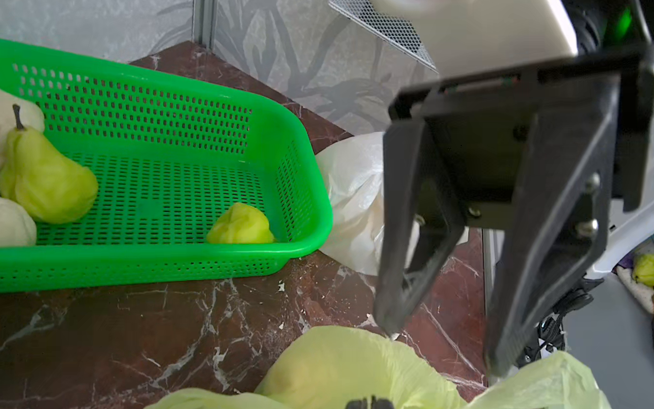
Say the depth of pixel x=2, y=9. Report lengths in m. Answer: ~0.46 m
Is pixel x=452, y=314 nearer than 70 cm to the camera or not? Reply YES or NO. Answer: YES
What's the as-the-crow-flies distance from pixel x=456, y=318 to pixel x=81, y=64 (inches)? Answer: ~22 in
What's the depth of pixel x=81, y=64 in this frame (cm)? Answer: ~43 cm
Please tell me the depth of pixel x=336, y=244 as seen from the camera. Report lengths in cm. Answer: ~44 cm
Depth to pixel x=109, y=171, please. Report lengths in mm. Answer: ~453 mm
